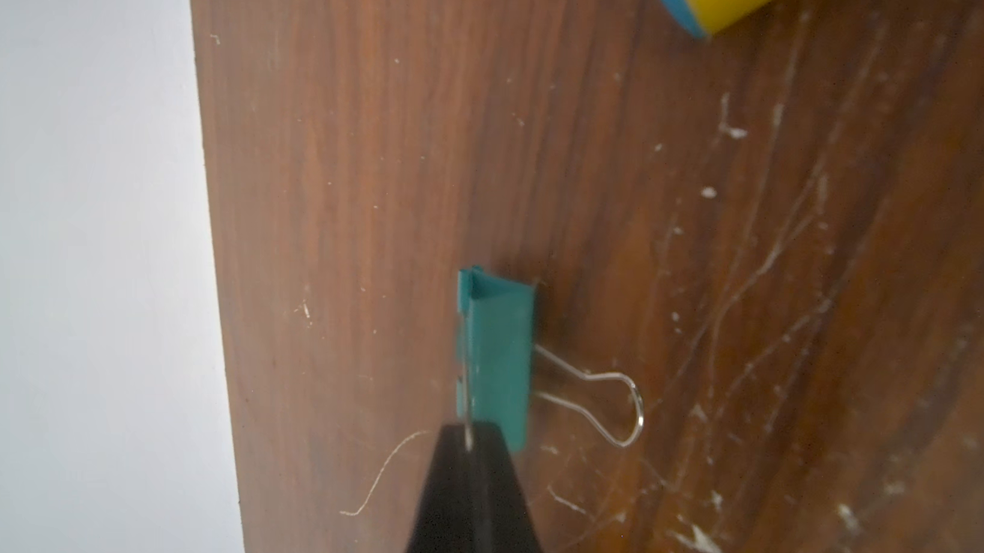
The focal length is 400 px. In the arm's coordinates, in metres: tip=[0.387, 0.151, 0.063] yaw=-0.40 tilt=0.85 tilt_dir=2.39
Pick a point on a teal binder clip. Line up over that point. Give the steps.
Teal binder clip: pixel (487, 394)
Spot straight below the gripper: (561, 371)
Offset right in the image ≈ -0.013 m
Offset up in the image ≈ -0.005 m
Image right, in the arm's axes = (cos(yaw), sin(yaw)) = (cos(-0.40), sin(-0.40)) = (0.921, -0.389)
Image up, in the arm's axes = (-sin(yaw), cos(yaw)) = (0.389, 0.921)
Move = offset right × image right + offset up × image up = -0.013 × (0.921, -0.389) + (-0.005) × (0.389, 0.921) = (-0.014, 0.000) m
Goal = tip + move = (0.387, 0.151) + (-0.014, 0.000) = (0.373, 0.151) m
Length of the move = √((-0.014)² + 0.000²) = 0.014 m
Lined up before the move (within 0.02 m)? 0.014 < 0.02, so yes
